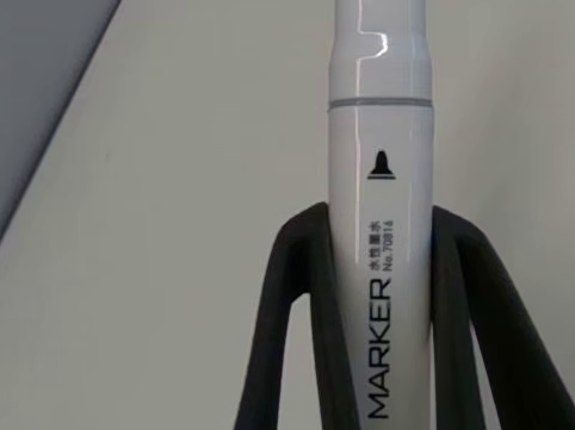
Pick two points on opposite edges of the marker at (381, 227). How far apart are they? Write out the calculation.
True span ≈ 1.5 cm
Edge pixels: (332, 228), (430, 227)
Span in pixels = √((430 - 332)² + (228 - 227)²) = 98 px
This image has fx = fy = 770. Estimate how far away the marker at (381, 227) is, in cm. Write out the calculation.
Distance = focal length × true span / span in pixels = 770 × 1.5 / 98 = 11.8 cm
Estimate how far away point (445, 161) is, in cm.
21.5
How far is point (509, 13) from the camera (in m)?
0.210
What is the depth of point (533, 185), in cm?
20.6
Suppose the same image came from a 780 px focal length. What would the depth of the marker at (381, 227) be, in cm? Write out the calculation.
Distance = focal length × true span / span in pixels = 780 × 1.5 / 98 = 11.9 cm
